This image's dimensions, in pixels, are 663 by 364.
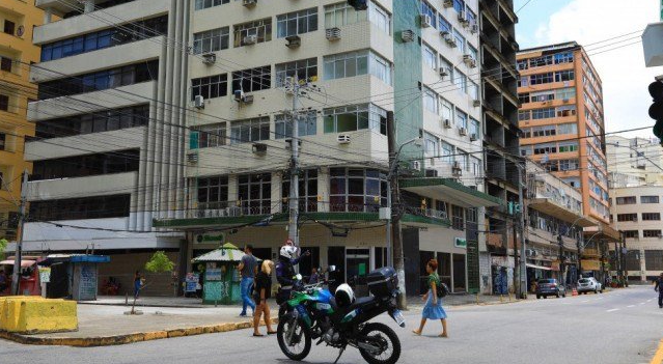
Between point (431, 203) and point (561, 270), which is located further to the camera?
point (561, 270)

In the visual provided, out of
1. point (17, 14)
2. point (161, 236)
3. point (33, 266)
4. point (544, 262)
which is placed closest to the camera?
point (33, 266)

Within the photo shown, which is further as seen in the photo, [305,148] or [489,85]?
[489,85]

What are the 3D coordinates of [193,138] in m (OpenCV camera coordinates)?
(-8.91, -2.82, 40.70)

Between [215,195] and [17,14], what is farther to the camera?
[17,14]

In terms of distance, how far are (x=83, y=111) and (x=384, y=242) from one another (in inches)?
955

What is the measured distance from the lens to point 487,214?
2069 inches

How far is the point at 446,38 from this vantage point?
45.0 m

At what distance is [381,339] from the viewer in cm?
859

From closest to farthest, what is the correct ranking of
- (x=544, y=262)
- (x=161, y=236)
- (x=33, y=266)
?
1. (x=33, y=266)
2. (x=161, y=236)
3. (x=544, y=262)

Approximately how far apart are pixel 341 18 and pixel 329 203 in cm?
1071

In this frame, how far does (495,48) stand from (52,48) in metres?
37.8

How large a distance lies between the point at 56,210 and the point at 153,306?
74.5 feet

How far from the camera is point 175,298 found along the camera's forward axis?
37059 mm

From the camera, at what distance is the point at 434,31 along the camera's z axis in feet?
142

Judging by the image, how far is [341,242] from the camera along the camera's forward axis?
3604cm

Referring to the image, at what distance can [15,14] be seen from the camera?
53068mm

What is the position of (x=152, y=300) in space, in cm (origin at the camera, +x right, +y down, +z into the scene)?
(-954, 628, 3364)

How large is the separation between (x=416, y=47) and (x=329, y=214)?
13.6 meters

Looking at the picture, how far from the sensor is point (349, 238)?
119ft

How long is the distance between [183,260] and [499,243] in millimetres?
27795

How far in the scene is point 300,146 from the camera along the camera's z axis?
35.8 m

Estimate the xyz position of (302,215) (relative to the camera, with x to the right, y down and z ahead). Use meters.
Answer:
(-1.56, 1.79, 34.01)
